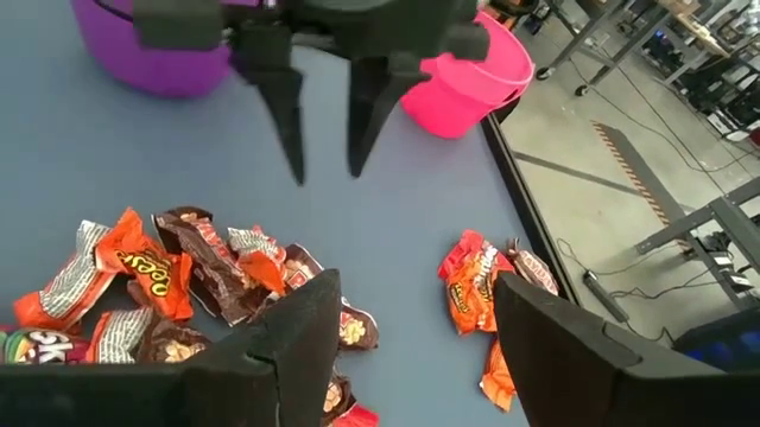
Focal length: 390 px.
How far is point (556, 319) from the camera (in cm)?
7.4
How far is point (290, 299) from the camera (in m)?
0.081
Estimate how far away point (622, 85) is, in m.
4.630
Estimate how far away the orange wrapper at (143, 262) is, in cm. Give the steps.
True span ≈ 5.9 cm
Edges: (109, 234), (189, 299)
Span in the image = sqrt((189 - 109)^2 + (299 - 234)^2) = 103 px
Depth = focal length * true span / span in the image = 390 * 5.9 / 103 = 22.3 cm
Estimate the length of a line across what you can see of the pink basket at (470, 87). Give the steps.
True span ≈ 17.0 cm
Edges: (418, 123), (516, 39)
Span in the image = sqrt((516 - 418)^2 + (123 - 39)^2) = 129 px
